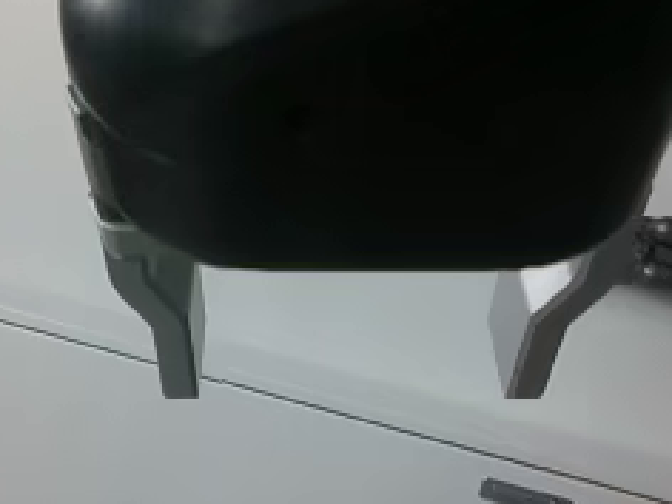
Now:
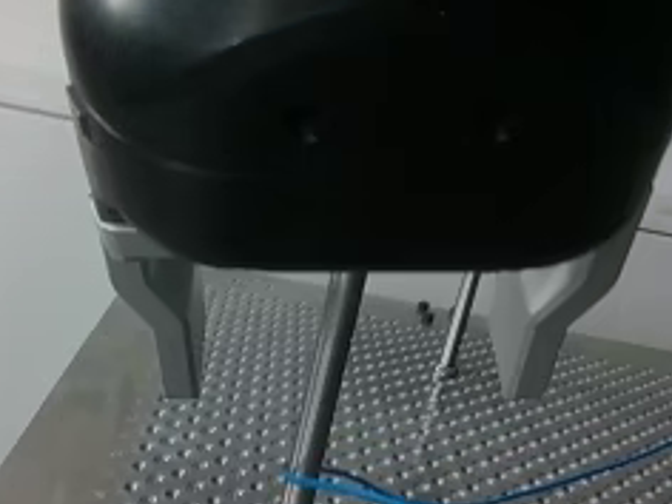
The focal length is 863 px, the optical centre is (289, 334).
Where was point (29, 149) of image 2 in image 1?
[142, 395]
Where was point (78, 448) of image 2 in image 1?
out of view
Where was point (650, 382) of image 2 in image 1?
out of view
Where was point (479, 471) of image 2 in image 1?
out of view
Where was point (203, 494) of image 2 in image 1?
out of view
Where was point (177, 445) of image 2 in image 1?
out of view
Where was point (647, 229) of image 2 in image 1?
out of view
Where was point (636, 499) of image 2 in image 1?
out of view
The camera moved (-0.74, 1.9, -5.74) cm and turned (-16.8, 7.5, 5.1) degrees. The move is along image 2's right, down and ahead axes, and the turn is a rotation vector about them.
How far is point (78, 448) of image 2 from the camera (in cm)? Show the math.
In image 1: out of view, so can't triangulate
Depth by eye ≈ 43.6 cm
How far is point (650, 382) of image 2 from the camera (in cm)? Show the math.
In image 1: out of view, so can't triangulate
Depth by eye ≈ 70.1 cm
